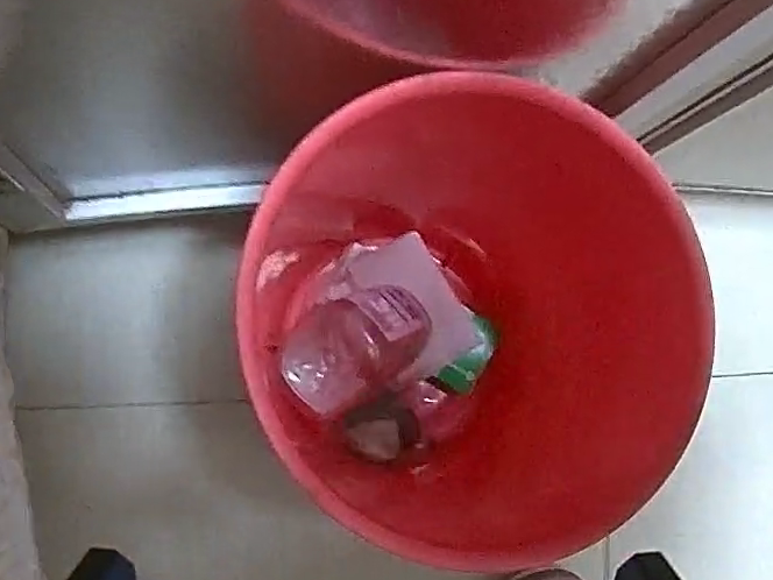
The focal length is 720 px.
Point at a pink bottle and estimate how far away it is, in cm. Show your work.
Position in the image: (355, 346)
Endpoints: (290, 387), (420, 304)
Apparent size = √((420 − 290)² + (387 − 304)²) = 154 px
Actual size ≈ 8.7 cm
Depth = focal length × actual size ÷ apparent size = 720 × 8.7 ÷ 154 = 40.7 cm
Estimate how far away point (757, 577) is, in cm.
57.5
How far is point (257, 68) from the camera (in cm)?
30.1
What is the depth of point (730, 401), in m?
0.57
